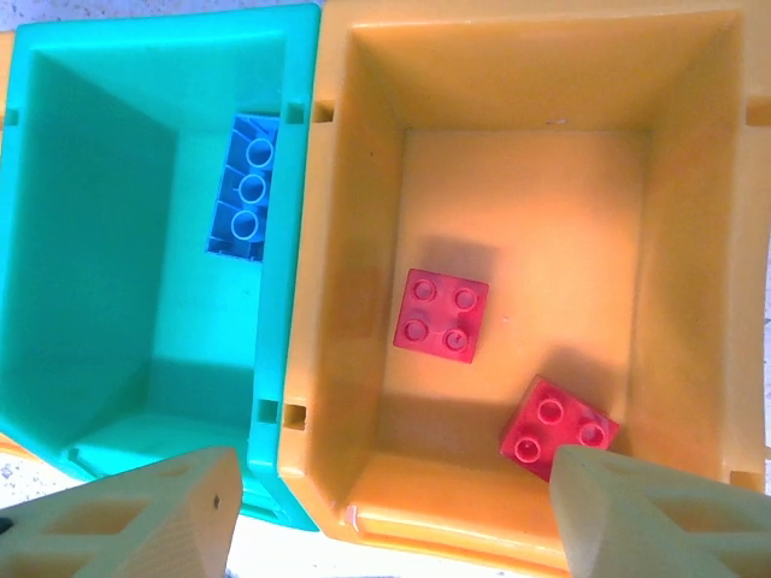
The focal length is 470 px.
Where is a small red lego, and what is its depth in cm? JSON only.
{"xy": [442, 306], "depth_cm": 18.3}
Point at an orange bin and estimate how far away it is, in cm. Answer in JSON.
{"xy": [552, 153], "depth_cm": 19.7}
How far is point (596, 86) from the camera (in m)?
0.156
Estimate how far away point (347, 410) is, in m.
0.162
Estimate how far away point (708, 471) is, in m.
0.115
